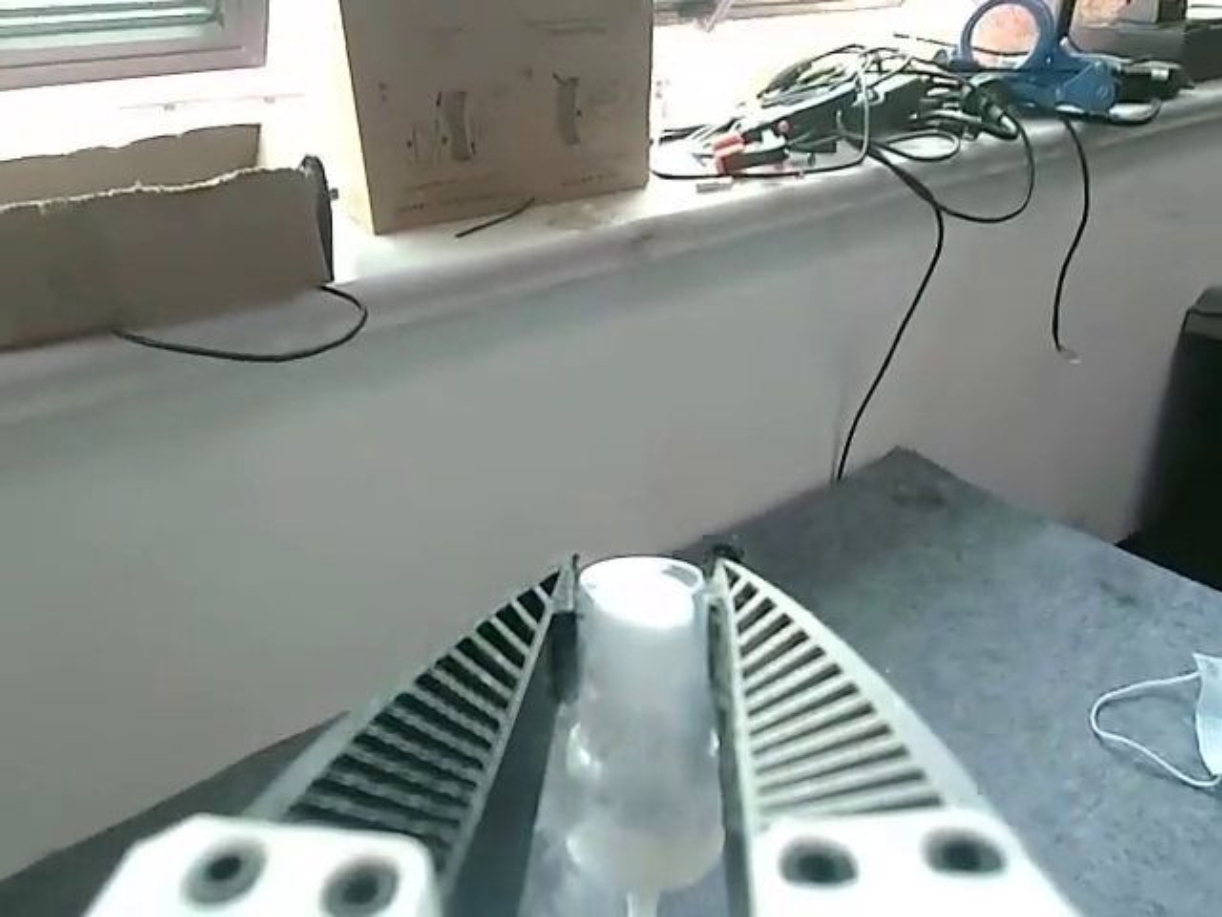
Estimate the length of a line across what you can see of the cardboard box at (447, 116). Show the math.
True size ~ 17.8 cm
Edge pixels: (333, 116), (648, 116)
Size in the image = 648 - 333 = 315 px
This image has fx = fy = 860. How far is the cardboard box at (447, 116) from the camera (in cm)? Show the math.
Distance = focal length * true size / size in the image = 860 * 17.8 / 315 = 48.6 cm
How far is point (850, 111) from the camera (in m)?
0.592
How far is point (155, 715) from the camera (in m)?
0.453
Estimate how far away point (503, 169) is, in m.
0.478
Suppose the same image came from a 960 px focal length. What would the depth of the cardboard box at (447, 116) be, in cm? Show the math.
Distance = focal length * true size / size in the image = 960 * 17.8 / 315 = 54.2 cm
